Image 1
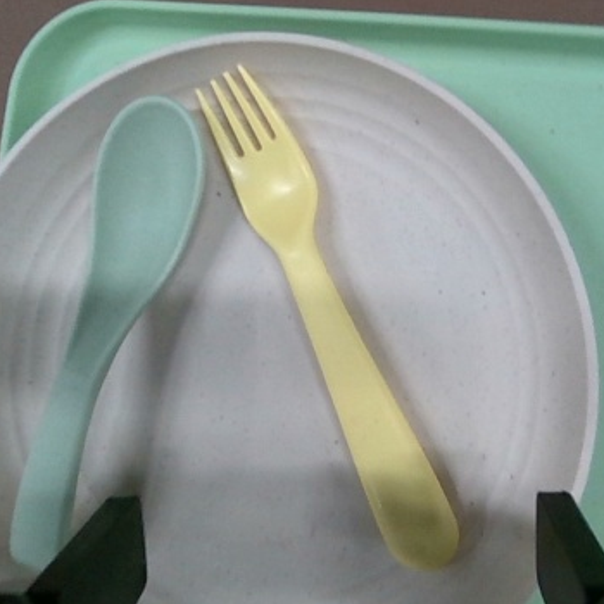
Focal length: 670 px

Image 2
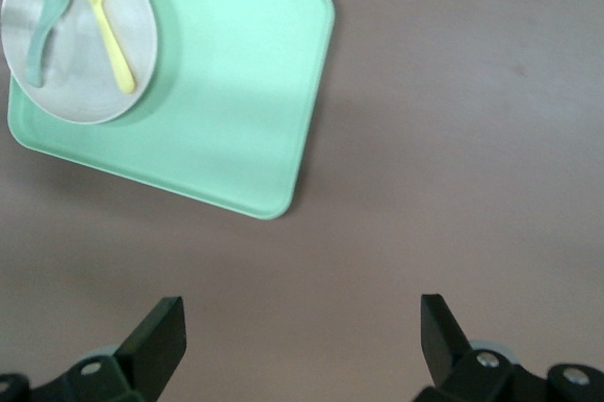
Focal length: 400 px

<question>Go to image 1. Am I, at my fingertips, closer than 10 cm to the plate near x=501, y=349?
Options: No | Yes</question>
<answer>Yes</answer>
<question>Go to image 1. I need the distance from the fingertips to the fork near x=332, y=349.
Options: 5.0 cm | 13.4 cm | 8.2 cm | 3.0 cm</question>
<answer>5.0 cm</answer>
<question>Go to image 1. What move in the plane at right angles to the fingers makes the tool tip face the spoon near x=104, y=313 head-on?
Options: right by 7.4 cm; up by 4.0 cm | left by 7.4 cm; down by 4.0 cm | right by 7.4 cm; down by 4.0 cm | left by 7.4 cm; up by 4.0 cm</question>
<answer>left by 7.4 cm; up by 4.0 cm</answer>
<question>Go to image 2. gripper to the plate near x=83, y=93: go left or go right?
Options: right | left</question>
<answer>left</answer>
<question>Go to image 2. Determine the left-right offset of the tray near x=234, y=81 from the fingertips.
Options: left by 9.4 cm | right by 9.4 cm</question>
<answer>left by 9.4 cm</answer>
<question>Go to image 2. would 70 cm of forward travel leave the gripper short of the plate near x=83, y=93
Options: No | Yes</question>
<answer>No</answer>
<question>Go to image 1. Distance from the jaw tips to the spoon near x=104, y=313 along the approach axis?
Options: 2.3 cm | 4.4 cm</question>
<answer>4.4 cm</answer>
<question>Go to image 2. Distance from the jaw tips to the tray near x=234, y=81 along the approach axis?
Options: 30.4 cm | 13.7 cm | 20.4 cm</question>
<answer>30.4 cm</answer>
